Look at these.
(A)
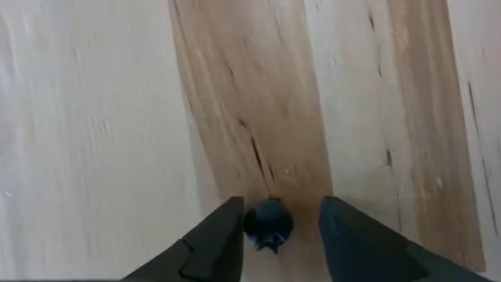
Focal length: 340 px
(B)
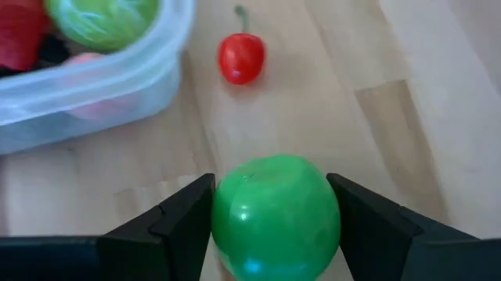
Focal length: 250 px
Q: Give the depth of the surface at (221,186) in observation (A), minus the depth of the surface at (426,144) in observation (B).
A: -3 centimetres
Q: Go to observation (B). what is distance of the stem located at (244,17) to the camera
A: About 15 centimetres
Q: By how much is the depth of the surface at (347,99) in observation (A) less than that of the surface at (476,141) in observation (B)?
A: 3 centimetres
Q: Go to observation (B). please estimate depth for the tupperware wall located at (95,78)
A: About 7 centimetres
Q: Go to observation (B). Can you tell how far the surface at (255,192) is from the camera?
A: About 8 centimetres
